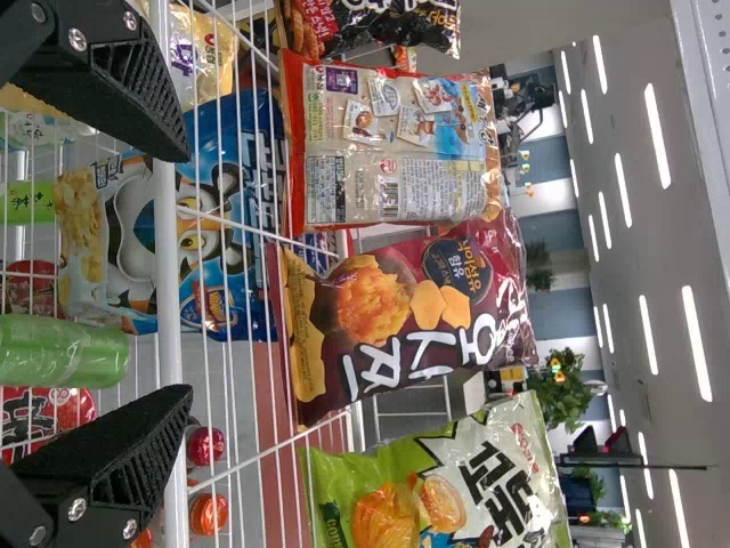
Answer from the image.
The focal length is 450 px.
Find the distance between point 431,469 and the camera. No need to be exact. 38 centimetres
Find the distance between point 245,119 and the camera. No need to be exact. 46 centimetres
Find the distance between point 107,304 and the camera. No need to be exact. 45 centimetres
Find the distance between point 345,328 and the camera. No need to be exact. 35 centimetres
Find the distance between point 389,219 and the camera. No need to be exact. 41 centimetres
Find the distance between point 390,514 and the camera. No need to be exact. 35 centimetres
